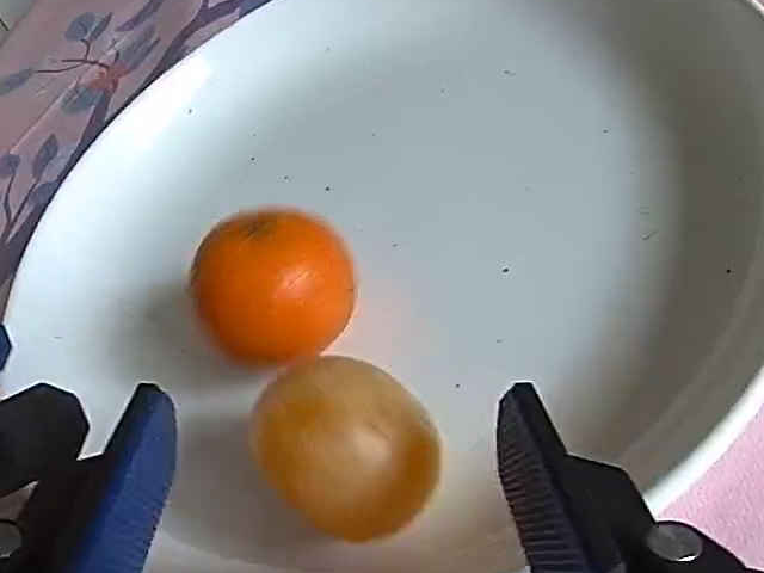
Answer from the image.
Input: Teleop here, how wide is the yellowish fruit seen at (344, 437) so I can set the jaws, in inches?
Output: Just about 1.6 inches.
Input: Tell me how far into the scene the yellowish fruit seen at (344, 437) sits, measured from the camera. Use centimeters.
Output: That's 14.3 centimeters.
